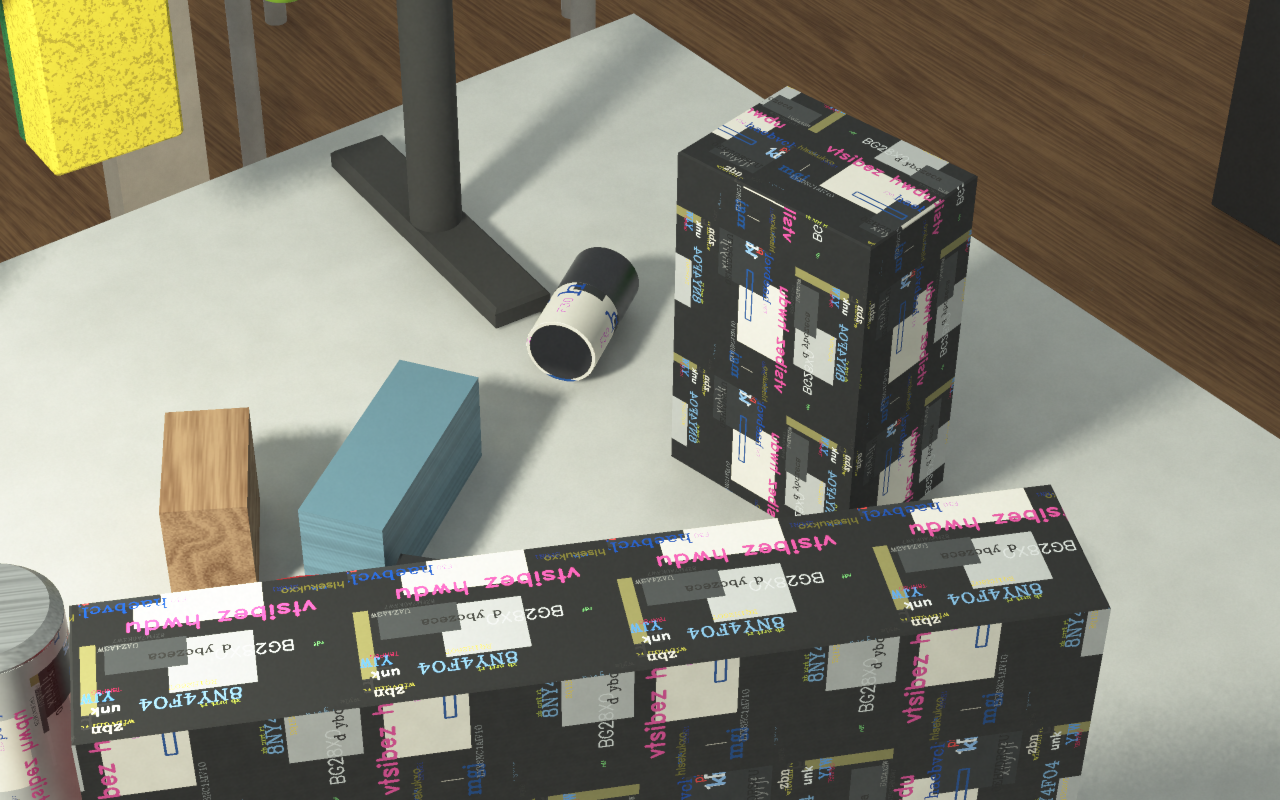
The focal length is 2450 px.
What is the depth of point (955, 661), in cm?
71.9
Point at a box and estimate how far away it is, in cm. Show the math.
Pixel: (816, 308)
Edges: (675, 289), (960, 322)
Size in pixels = √((960 − 675)² + (322 − 289)²) = 287 px
True size ≈ 11.7 cm
Depth = focal length × true size ÷ size in pixels = 2450 × 11.7 ÷ 287 = 99.9 cm
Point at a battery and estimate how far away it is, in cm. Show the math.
Pixel: (583, 314)
Edges: (553, 295), (613, 332)
Size in pixels = √((613 − 553)² + (332 − 295)²) = 70 px
True size ≈ 3.2 cm
Depth = focal length × true size ÷ size in pixels = 2450 × 3.2 ÷ 70 = 112.0 cm
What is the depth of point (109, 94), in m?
1.04
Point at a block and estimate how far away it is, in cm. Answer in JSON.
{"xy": [394, 472], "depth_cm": 99.1}
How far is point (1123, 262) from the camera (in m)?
2.75
